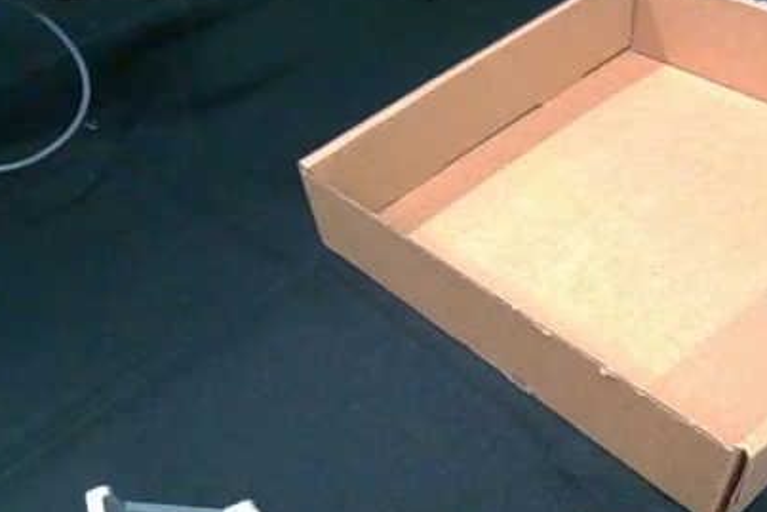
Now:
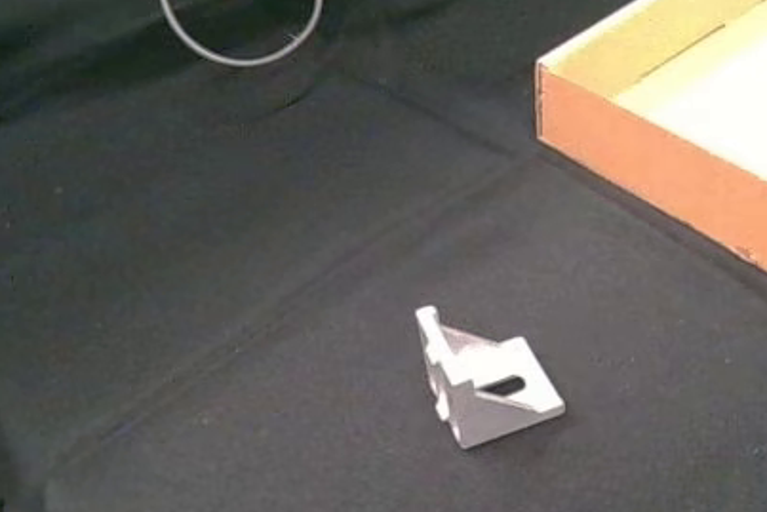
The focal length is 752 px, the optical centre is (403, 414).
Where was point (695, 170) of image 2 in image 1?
[457, 292]
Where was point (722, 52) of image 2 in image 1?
[535, 137]
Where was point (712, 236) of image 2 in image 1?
[490, 363]
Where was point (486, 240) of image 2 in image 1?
[244, 370]
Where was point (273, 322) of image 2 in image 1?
out of view
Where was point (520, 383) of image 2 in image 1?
out of view
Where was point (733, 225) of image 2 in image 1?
[504, 354]
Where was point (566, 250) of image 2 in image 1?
[329, 381]
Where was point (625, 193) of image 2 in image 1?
[405, 308]
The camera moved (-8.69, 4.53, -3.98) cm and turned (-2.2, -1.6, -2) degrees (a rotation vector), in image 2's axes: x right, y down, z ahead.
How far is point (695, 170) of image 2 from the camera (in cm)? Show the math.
In image 1: (457, 292)
Lens distortion: small
Corrected for the turn = (457, 292) rotated by (2.2, 1.6, 2) degrees = (483, 264)
Shift in x = 483 - 695 = -212 px
Pixels from centre = 483 - 403 = 80 px
Depth = (focal length · move right - pixels from centre · move ahead) / shift = (752 · (-8.69) - 80 · (-3.98)) / (-212) = (-6534.88 - (-318.4)) / (-212) = -6216.48 / (-212) = 29.3 cm
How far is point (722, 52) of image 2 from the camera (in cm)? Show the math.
In image 1: (535, 137)
Lens distortion: small
Corrected for the turn = (535, 137) rotated by (2.2, 1.6, 2) degrees = (569, 107)
Shift in x = 569 - 722 = -153 px
Pixels from centre = 569 - 403 = 166 px
Depth = (focal length · move right - pixels from centre · move ahead) / shift = (752 · (-8.69) - 166 · (-3.98)) / (-153) = (-6534.88 - (-660.68)) / (-153) = -5874.2 / (-153) = 38.4 cm
